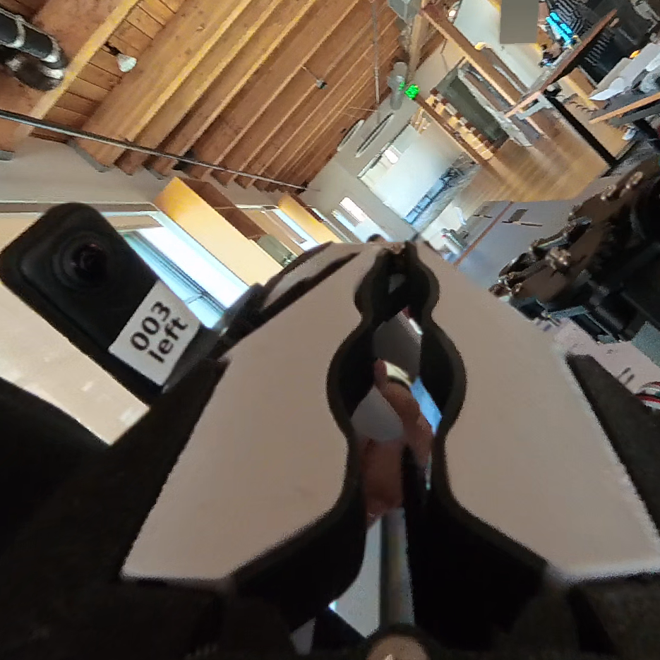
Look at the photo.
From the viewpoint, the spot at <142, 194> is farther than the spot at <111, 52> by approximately 794 mm.
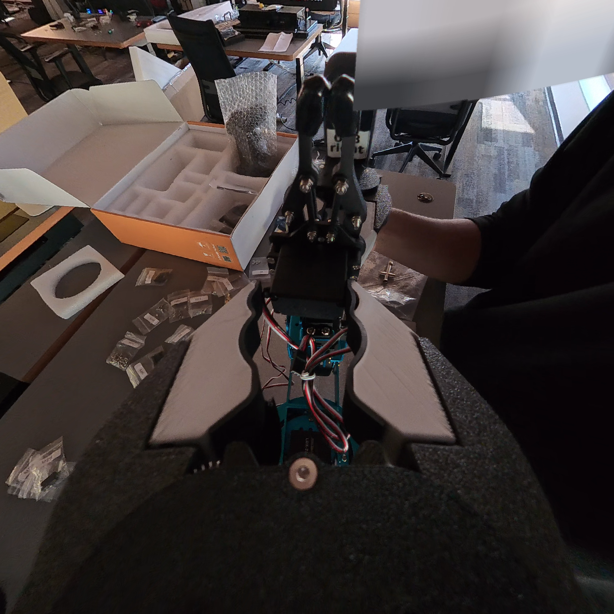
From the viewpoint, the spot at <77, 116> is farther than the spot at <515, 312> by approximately 392 mm.
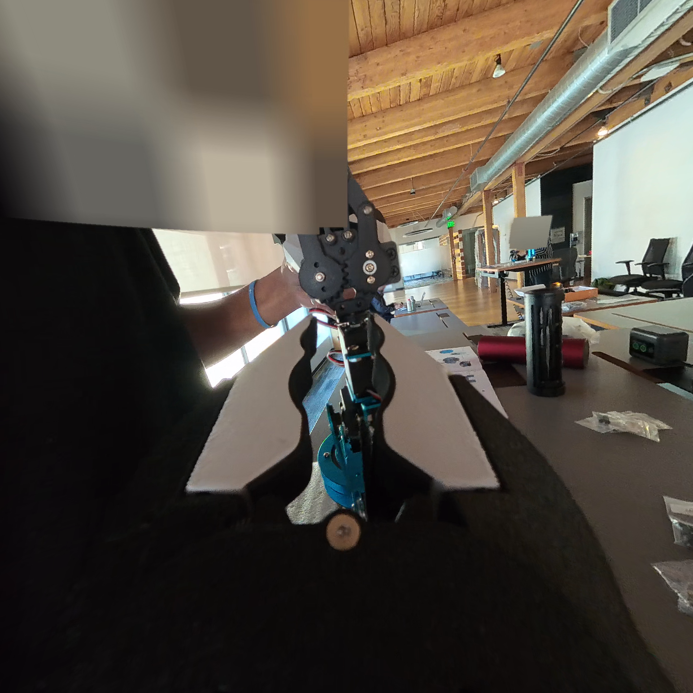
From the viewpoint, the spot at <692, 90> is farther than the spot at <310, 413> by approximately 756 mm.
